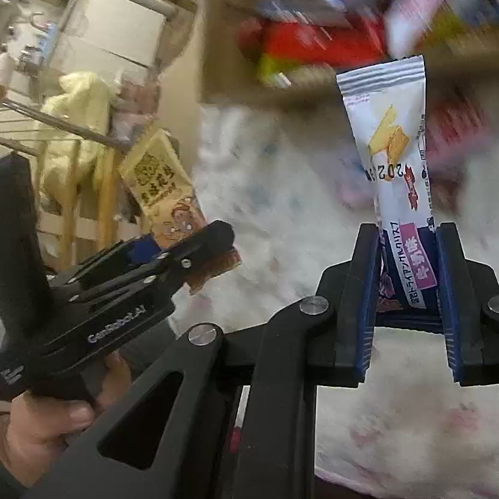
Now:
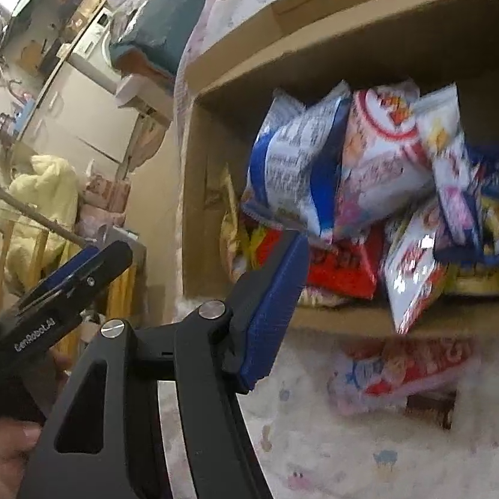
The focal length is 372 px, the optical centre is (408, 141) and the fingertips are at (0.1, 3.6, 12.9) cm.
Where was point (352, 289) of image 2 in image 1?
[361, 61]
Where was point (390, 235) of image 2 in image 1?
out of view
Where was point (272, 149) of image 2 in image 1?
out of view
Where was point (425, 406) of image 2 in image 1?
[432, 185]
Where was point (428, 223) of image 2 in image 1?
out of view
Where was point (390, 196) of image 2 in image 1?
out of view
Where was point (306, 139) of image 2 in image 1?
out of view
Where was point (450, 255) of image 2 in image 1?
[452, 0]
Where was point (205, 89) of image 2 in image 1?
out of view
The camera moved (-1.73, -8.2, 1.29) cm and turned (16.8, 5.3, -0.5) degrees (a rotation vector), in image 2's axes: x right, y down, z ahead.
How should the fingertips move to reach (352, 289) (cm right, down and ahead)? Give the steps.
Same point in image 1: (361, 61)
Lens distortion: too large to triangulate
Depth by eye ~ 23.4 cm
Right of the camera ~ -3.8 cm
Down from the camera ~ 9.9 cm
Offset = (right, down, depth) - fingertips = (-3.8, 9.9, 23.4) - (0.1, 3.6, 12.9) = (-3.9, 6.3, 10.5) cm
If I closed now, would that point be between the fingertips? no
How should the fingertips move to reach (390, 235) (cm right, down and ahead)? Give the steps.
Same point in image 1: out of view, so can't triangulate
Depth by eye ~ 24.4 cm
Right of the camera = (x - centre x) * depth / focal length = (390 - 408) * 24.4 / 372 = -1.2 cm
Down from the camera = (y - centre y) * depth / focal length = (235 - 141) * 24.4 / 372 = 6.2 cm
Offset = (right, down, depth) - fingertips = (-1.2, 6.2, 24.4) - (0.1, 3.6, 12.9) = (-1.3, 2.6, 11.5) cm
If I closed now, would that point be between the fingertips? no
